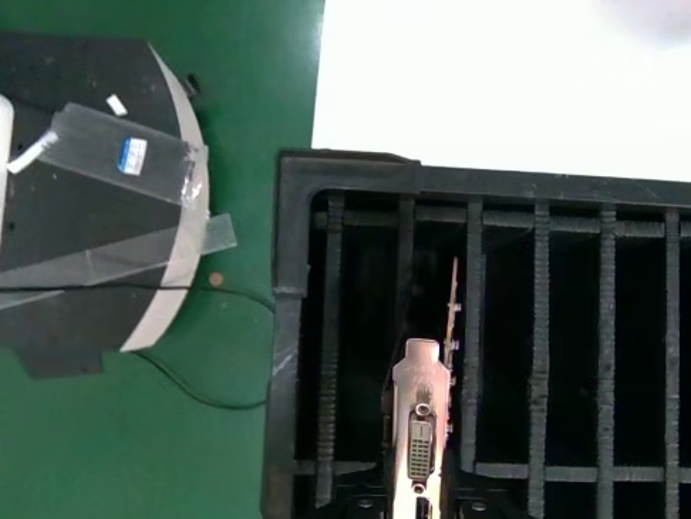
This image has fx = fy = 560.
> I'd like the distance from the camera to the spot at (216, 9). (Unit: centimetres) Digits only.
116.2
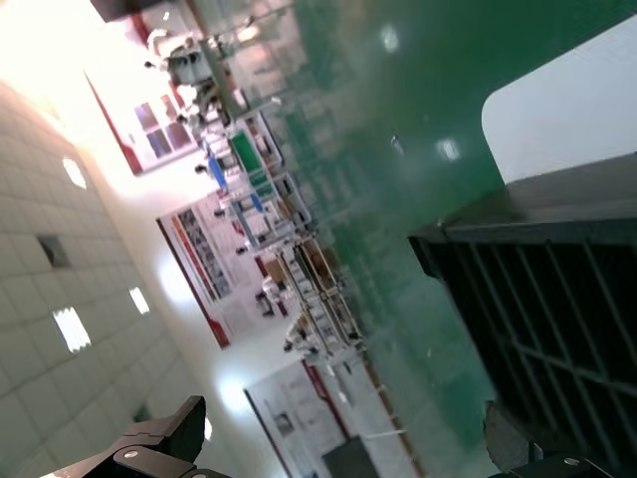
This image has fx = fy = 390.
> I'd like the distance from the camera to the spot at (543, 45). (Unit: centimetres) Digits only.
42.2
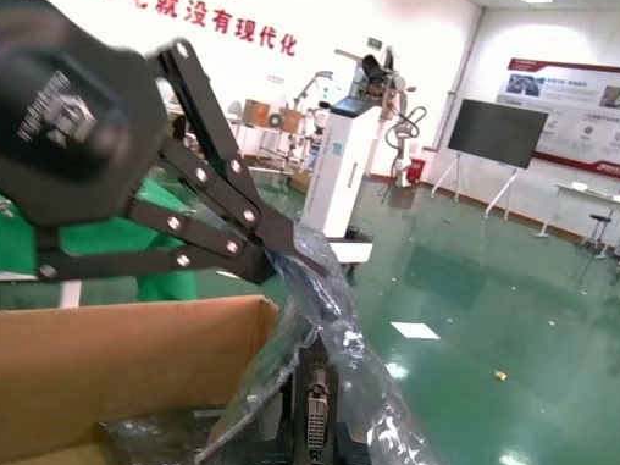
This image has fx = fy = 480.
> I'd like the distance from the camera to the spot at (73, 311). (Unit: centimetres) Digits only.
42.8
